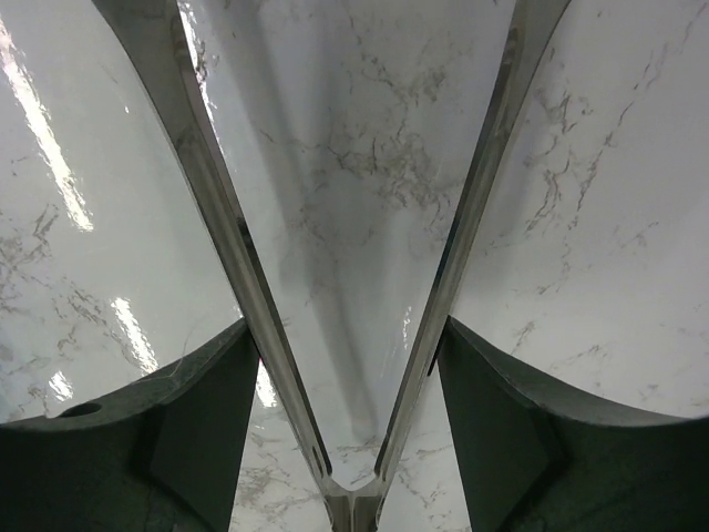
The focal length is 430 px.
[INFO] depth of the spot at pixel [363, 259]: 155 mm
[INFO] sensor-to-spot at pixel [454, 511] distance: 270 mm
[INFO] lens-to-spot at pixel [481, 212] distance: 141 mm
